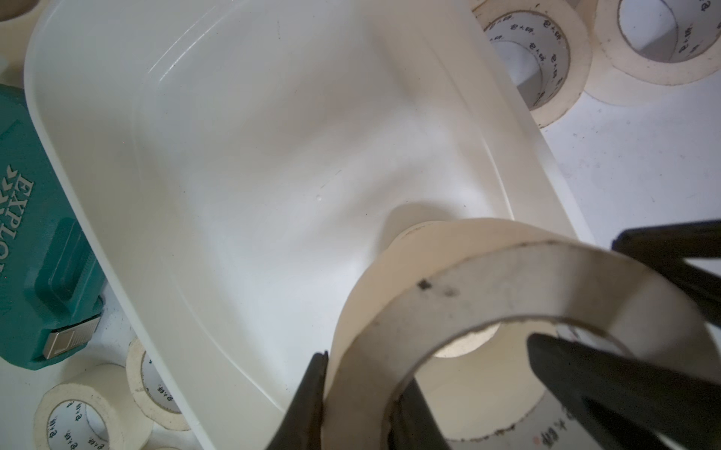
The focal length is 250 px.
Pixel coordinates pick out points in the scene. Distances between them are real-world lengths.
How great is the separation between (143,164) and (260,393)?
0.867 ft

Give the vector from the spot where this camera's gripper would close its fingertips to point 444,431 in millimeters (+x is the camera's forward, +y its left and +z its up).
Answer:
(18, -38, -38)

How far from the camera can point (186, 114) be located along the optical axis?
0.283 metres

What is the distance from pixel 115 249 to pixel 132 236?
0.021 meters

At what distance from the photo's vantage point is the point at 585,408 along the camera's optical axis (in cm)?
7.6

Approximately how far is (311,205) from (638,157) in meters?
0.316

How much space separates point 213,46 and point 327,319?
306 millimetres

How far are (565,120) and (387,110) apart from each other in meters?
0.169

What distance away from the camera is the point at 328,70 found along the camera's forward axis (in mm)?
261

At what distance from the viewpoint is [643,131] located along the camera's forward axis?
0.233 meters

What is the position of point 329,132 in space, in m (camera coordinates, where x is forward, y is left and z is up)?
(0.265, 0.032, 0.090)

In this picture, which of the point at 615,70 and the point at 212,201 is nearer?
the point at 615,70

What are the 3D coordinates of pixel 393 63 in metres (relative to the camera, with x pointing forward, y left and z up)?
(0.252, -0.035, 0.151)

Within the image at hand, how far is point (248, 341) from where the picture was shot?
11.07 inches

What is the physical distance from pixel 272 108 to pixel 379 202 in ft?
0.488

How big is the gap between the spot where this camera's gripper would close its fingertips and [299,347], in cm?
21.2

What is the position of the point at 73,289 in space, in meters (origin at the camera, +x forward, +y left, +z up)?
(0.290, 0.330, -0.071)

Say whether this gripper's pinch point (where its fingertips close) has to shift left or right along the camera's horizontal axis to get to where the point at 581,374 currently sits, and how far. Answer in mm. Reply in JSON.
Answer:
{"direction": "right", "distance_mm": 62}

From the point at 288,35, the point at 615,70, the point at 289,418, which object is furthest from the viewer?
the point at 288,35

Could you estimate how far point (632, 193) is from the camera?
0.237 m

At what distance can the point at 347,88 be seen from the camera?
0.260 metres

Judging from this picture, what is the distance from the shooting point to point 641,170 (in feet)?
0.771

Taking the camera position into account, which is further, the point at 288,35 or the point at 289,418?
the point at 288,35

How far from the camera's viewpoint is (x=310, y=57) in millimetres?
263

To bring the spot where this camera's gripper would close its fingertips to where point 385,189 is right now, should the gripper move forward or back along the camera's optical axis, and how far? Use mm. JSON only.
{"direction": "forward", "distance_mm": 165}

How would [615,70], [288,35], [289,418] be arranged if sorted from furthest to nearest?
1. [288,35]
2. [615,70]
3. [289,418]
